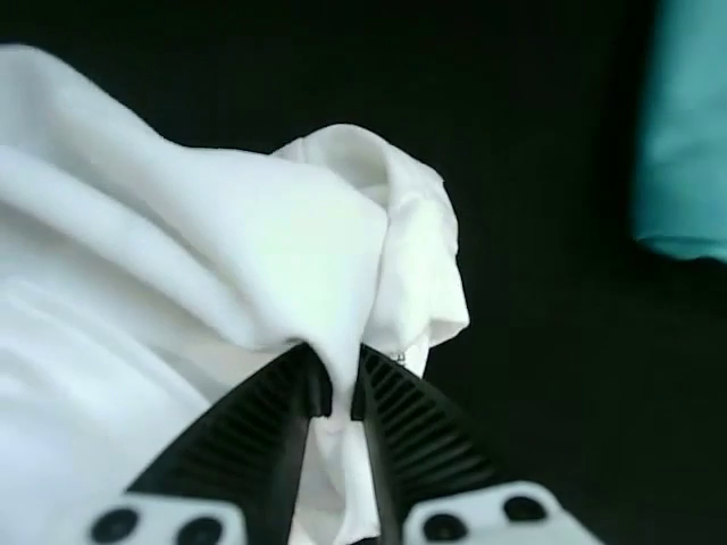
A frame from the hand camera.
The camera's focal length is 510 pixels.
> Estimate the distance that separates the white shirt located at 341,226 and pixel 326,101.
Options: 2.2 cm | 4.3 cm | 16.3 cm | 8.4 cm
4.3 cm
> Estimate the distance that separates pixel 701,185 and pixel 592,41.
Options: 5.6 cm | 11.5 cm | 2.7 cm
5.6 cm
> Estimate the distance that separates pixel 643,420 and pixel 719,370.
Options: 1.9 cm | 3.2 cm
3.2 cm
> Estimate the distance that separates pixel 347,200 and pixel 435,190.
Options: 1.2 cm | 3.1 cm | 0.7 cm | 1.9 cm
3.1 cm
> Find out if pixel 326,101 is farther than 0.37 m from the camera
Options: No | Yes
No
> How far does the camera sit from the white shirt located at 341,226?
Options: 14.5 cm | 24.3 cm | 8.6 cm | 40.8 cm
14.5 cm
